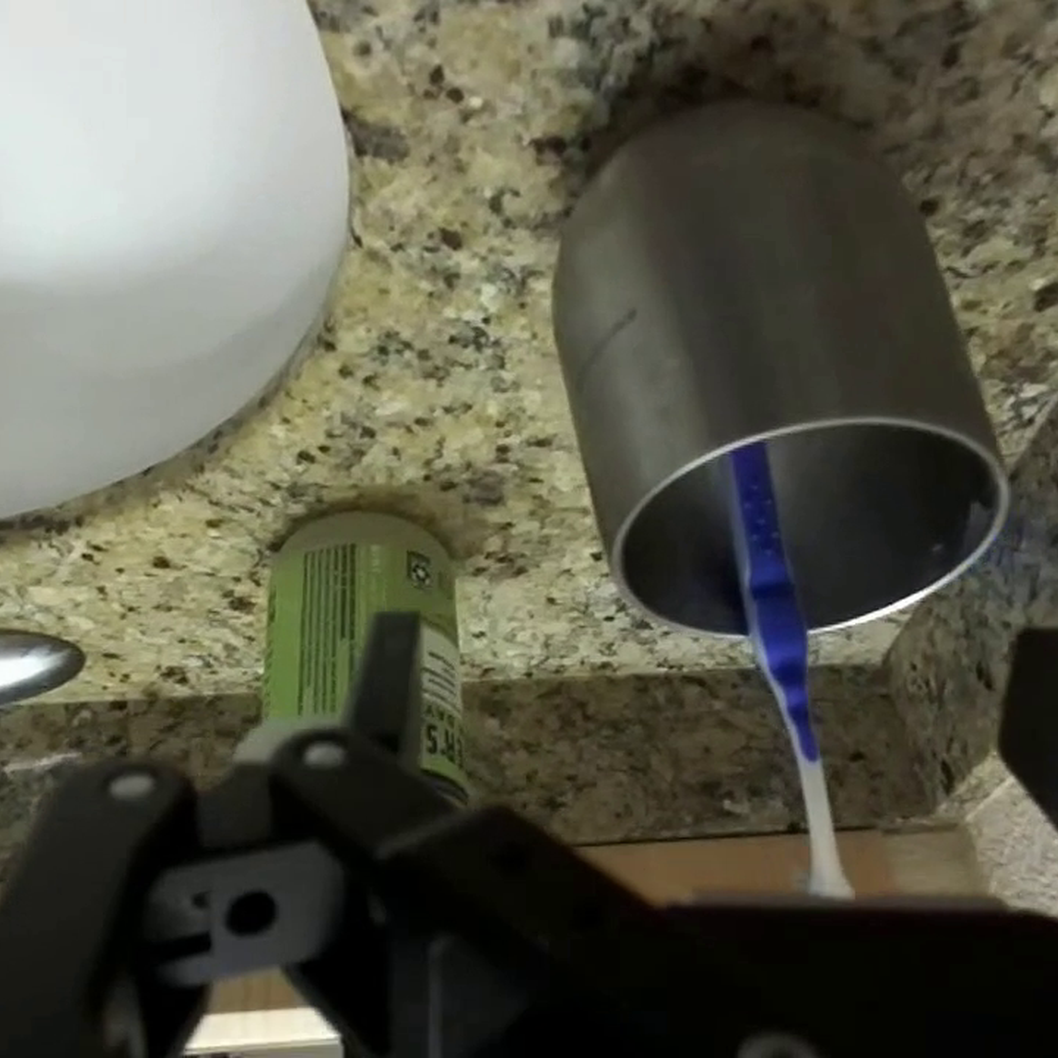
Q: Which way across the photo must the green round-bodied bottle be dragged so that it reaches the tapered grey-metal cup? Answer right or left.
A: Right
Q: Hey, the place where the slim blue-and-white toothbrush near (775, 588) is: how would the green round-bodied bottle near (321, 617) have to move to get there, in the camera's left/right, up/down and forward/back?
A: Right 12.6 cm, then up 1.6 cm, then back 11.6 cm
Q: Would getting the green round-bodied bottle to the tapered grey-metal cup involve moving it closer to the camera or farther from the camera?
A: Closer
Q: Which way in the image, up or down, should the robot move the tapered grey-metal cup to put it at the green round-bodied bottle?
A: Down
